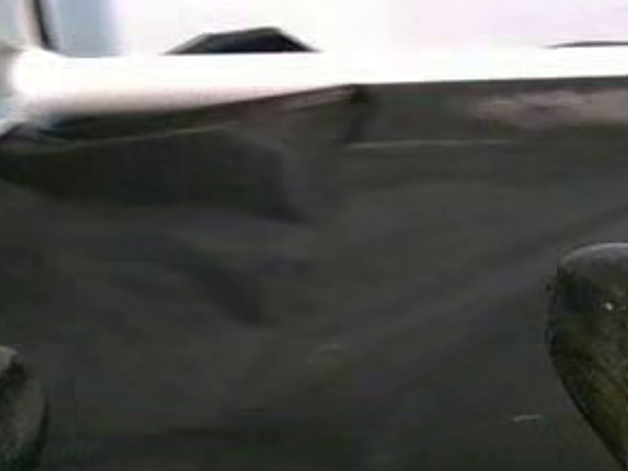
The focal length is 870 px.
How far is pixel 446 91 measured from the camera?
448 mm

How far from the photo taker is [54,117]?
0.428 meters

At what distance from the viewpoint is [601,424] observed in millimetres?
94

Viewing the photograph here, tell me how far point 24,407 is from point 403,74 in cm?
37.8

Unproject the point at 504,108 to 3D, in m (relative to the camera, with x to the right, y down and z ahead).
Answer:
(0.094, -0.064, 0.450)

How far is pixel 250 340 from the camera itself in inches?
12.14

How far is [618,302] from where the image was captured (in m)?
0.091

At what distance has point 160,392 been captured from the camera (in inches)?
10.82

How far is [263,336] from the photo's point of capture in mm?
312

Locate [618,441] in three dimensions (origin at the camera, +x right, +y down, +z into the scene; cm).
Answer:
(3.0, 2.1, 9.1)

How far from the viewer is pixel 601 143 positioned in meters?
0.444

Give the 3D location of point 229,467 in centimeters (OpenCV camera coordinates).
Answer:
(-2.4, 6.4, 23.8)

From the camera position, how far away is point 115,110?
0.430 metres

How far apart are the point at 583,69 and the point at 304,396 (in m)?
0.276
